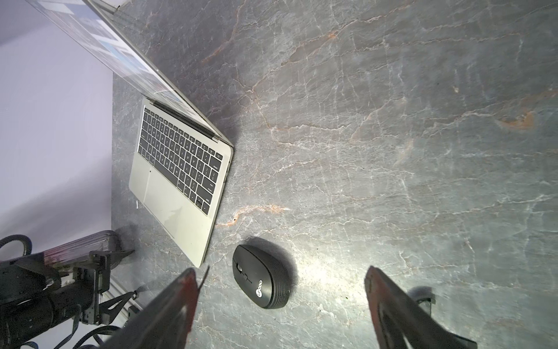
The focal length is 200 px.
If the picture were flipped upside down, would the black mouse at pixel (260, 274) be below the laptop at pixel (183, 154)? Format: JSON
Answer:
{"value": "no"}
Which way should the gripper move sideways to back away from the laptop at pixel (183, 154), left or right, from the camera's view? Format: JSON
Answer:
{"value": "right"}
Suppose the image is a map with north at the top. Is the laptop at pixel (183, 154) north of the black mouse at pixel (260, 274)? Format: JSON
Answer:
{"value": "yes"}
